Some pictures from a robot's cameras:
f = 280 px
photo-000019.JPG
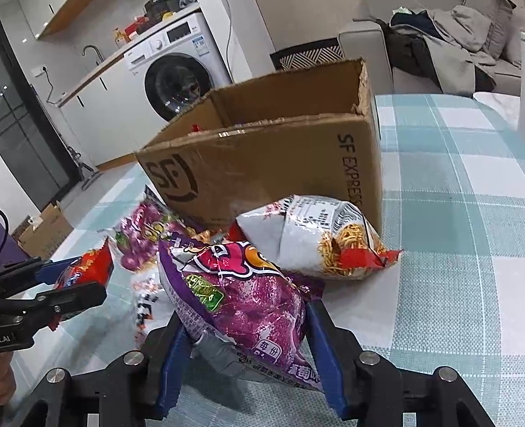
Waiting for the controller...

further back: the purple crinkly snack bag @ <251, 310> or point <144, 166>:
point <144, 166>
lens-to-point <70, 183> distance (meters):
2.523
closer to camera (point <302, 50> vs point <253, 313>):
point <253, 313>
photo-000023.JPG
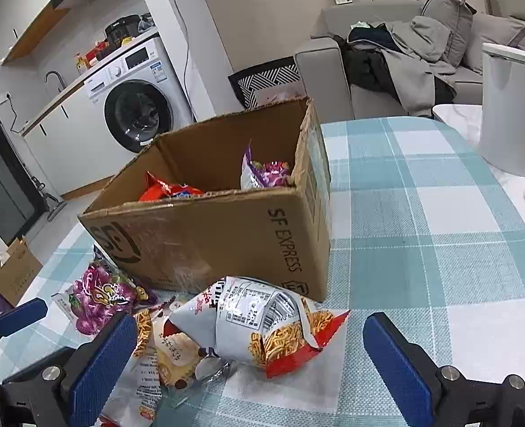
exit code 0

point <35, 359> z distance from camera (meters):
0.233
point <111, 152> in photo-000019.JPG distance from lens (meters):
2.498
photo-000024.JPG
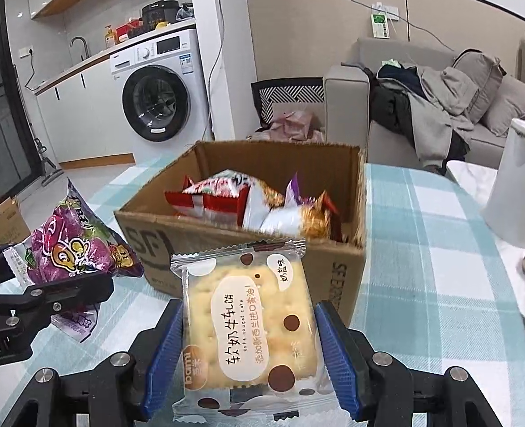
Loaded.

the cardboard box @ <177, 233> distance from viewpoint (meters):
0.207
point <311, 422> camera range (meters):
0.163
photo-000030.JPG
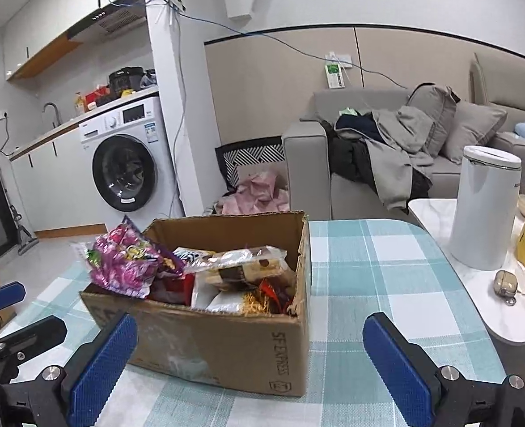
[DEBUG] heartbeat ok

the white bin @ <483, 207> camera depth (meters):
0.452
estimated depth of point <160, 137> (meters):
1.596
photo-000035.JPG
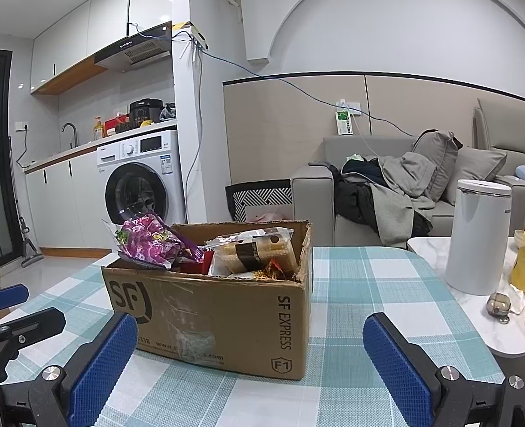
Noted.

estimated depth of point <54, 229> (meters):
2.200
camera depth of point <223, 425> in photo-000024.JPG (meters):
0.166
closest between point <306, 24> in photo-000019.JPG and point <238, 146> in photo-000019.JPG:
point <238, 146> in photo-000019.JPG
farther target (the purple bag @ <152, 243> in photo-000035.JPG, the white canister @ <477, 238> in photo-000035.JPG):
white canister
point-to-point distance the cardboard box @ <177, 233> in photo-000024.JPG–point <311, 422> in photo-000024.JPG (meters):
0.183
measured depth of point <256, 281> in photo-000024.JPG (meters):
0.115
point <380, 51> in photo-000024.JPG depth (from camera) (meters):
1.563
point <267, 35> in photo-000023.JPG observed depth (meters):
1.765
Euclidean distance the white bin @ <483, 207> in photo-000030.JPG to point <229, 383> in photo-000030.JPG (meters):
0.593
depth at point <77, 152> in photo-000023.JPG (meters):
2.039
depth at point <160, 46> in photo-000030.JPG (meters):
1.299
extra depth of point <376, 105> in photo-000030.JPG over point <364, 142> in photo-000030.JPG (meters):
0.487
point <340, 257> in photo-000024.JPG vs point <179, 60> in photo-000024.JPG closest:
point <340, 257> in photo-000024.JPG
